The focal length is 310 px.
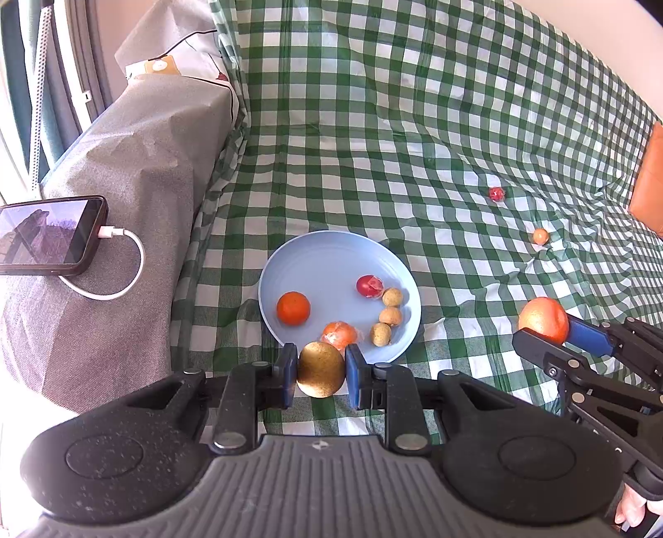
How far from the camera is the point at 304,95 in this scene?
532 millimetres

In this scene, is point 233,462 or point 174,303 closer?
point 233,462

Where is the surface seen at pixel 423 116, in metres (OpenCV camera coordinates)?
(0.215, -0.340, 0.572)

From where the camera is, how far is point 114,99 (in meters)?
0.66

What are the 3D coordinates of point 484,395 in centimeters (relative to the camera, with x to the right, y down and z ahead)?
(4.8, 3.6, 7.9)

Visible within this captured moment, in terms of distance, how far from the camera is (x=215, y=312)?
0.34m

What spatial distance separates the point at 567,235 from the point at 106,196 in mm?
794

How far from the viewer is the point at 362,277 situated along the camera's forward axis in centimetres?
37.6

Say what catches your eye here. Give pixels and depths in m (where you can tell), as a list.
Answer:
- armrest (137,165): 0.260 m
- phone (49,236)
- plate (331,257): 0.400 m
- green-and-white checked cloth (414,123): 0.565 m
- bright orange mandarin (293,307): 0.329 m
- red fruit (368,285): 0.367 m

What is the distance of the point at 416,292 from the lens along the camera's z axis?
1.213 ft

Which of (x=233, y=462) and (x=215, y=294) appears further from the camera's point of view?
(x=215, y=294)

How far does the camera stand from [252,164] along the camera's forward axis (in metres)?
0.51

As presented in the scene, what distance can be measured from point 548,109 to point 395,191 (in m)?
0.54

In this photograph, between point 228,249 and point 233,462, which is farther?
point 228,249

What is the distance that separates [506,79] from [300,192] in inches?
22.54

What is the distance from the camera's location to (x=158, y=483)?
0.04m

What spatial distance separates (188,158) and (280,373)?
1.048 feet

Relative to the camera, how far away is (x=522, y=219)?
1.752 ft
